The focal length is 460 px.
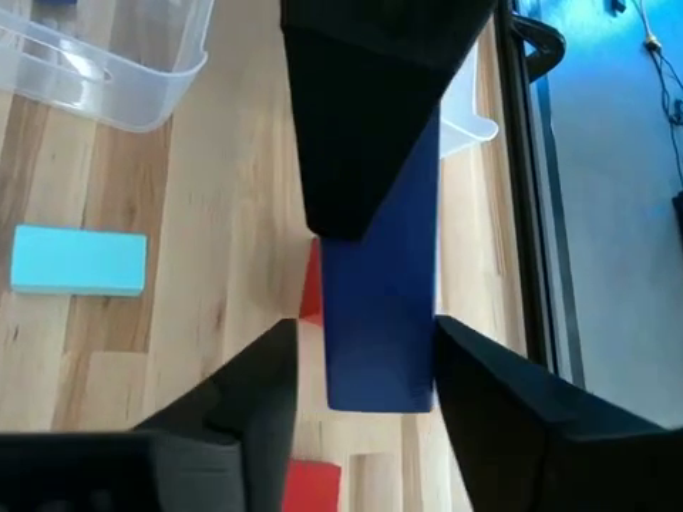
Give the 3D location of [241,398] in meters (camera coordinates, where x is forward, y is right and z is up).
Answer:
(0.067, -0.015, -0.021)

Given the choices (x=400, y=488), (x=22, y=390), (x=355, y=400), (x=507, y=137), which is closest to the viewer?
(x=355, y=400)

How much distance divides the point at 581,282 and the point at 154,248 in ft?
6.794

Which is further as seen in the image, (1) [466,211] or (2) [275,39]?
(1) [466,211]

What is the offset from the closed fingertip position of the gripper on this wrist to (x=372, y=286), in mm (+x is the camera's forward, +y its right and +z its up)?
(-15, -1, 13)

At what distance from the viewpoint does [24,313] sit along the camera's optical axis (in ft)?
0.768

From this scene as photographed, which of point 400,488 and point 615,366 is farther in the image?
point 615,366

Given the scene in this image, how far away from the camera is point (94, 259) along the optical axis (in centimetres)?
23.1

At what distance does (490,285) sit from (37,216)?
13.65 inches

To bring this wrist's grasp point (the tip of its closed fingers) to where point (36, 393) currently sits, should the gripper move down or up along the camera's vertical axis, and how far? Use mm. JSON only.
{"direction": "down", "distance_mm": 52}

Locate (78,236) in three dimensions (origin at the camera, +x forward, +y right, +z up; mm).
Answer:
(229, -134, 10)

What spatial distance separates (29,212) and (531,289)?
397 millimetres

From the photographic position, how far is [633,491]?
0.045 metres

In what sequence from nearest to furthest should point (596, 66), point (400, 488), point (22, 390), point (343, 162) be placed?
1. point (343, 162)
2. point (22, 390)
3. point (400, 488)
4. point (596, 66)

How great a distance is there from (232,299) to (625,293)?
231.5 centimetres

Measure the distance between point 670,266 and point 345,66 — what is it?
2900 mm

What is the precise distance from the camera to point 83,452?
3.5 cm

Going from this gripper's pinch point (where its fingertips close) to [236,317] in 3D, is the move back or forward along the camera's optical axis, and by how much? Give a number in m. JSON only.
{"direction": "forward", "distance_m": 0.183}

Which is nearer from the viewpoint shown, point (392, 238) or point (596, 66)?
point (392, 238)

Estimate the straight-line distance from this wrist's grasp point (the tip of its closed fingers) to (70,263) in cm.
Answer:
18.4

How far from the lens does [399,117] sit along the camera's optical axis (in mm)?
67

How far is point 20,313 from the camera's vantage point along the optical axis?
233 millimetres

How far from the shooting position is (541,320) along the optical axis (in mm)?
416

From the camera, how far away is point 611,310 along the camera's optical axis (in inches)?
81.28

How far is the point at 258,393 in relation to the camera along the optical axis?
6.9 centimetres

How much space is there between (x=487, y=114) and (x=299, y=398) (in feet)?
1.101

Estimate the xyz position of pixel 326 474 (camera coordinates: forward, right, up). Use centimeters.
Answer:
(28.3, -0.9, -13.5)
